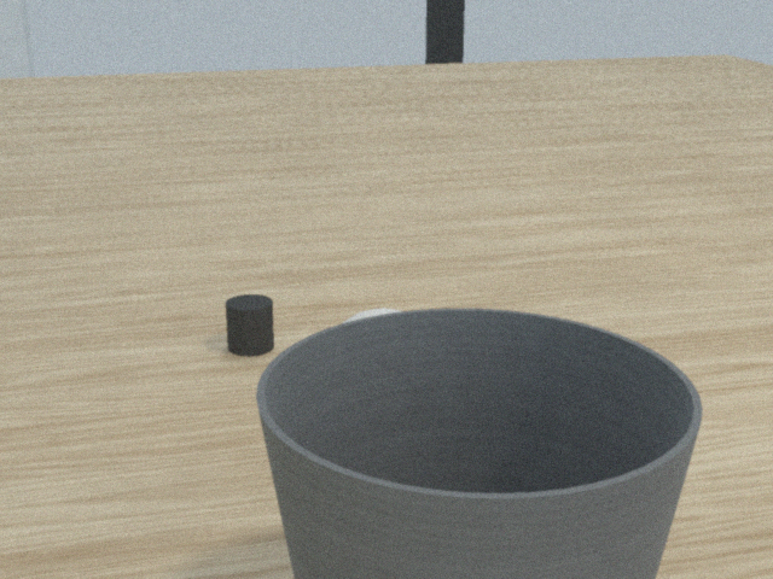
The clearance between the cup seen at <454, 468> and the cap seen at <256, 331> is 0.140 metres.
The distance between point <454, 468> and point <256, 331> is 0.147 metres.
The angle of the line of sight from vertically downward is 70 deg.
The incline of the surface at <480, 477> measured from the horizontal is 81 deg.
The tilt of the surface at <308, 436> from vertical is 9 deg.
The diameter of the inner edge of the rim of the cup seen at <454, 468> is 0.088 metres.
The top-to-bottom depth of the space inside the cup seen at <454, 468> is 0.059 metres.
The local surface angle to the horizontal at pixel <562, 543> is 82 deg.
